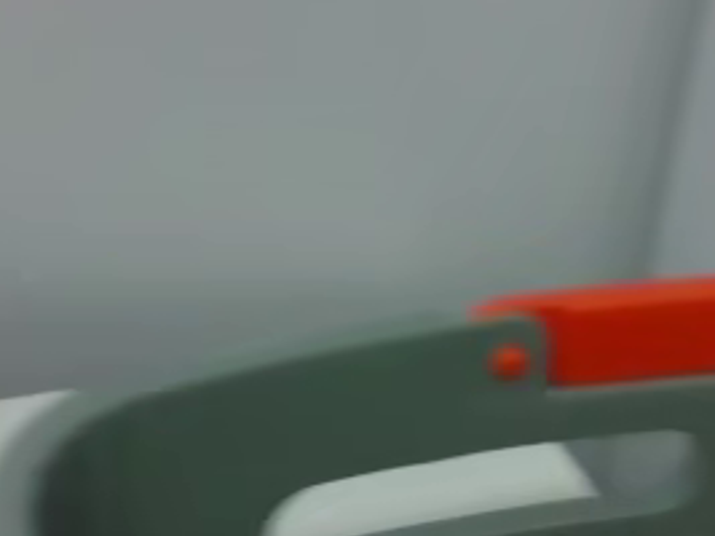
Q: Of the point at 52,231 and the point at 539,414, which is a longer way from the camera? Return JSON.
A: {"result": "point at 52,231"}
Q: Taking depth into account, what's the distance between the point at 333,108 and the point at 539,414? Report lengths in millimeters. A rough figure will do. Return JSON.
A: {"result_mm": 333}
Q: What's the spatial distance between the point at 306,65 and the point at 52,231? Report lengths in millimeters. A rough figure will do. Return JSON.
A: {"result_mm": 130}
